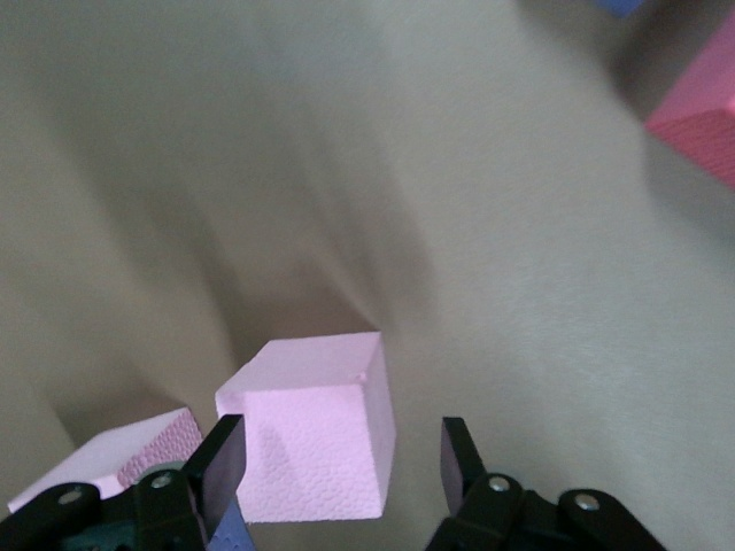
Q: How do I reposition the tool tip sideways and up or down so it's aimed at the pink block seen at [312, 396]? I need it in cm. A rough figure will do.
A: left by 1 cm, up by 2 cm
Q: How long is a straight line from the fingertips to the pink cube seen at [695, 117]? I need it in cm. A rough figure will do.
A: 17 cm
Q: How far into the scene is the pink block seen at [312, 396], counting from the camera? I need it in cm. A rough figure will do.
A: 16 cm
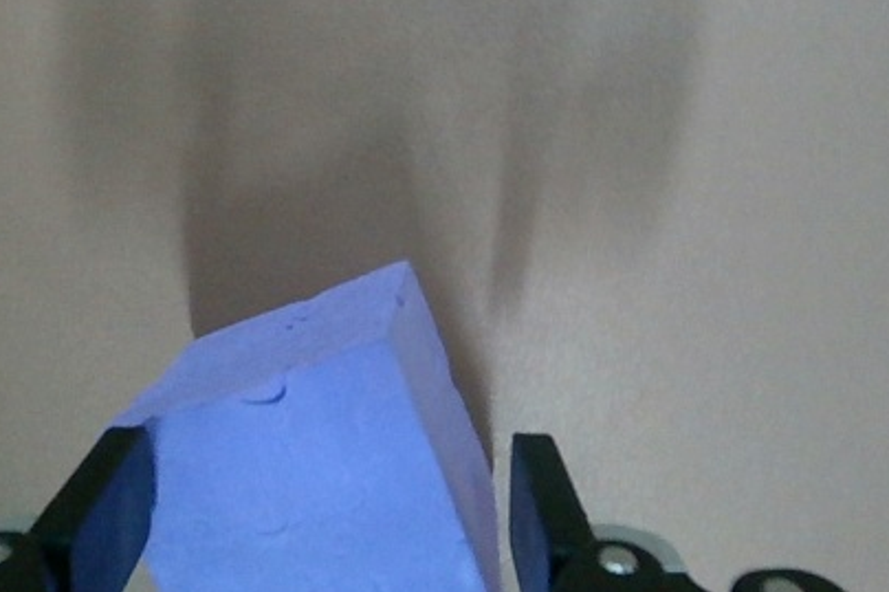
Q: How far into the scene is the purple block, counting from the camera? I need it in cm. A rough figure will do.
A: 15 cm
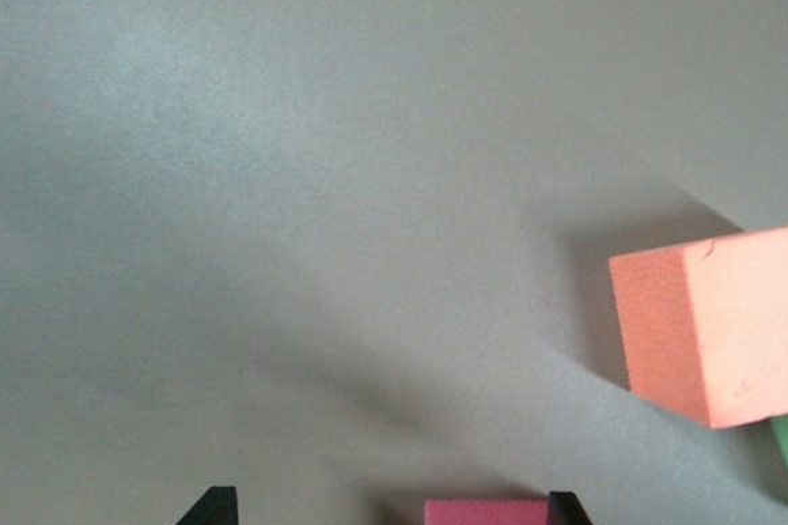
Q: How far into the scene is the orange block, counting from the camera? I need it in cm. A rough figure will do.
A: 16 cm
